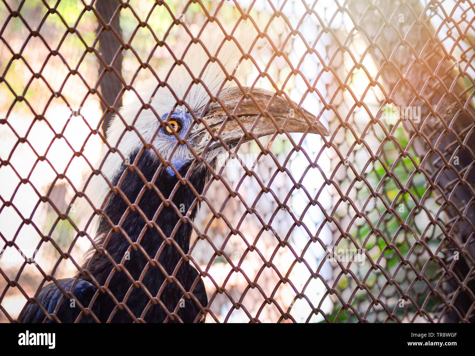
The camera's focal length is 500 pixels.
Does the point at [117, 168] fall at a range of less than 32 centimetres from the camera?
no

Quick one: depth of the hornbill bird at pixel [163, 188], in cm?
59.9 centimetres

Which is farther out, the point at [200, 174] or the point at [232, 207]?
the point at [232, 207]

i need the depth for the point at [283, 261]
(Unit: cm)
82.6 centimetres

